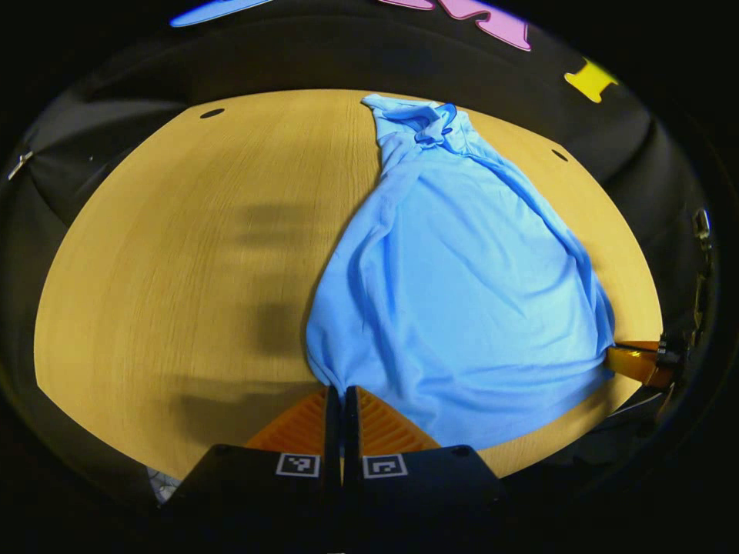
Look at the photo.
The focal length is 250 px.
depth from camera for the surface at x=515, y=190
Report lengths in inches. 9.9 inches
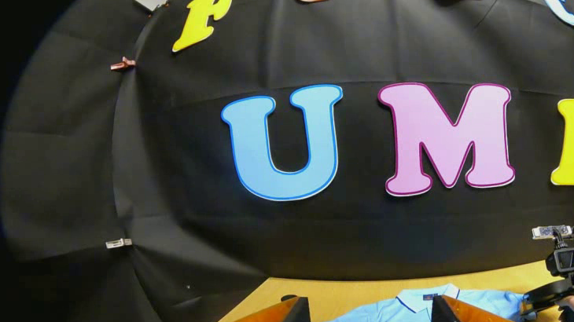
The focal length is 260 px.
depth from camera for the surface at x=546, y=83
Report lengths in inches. 13.2 inches
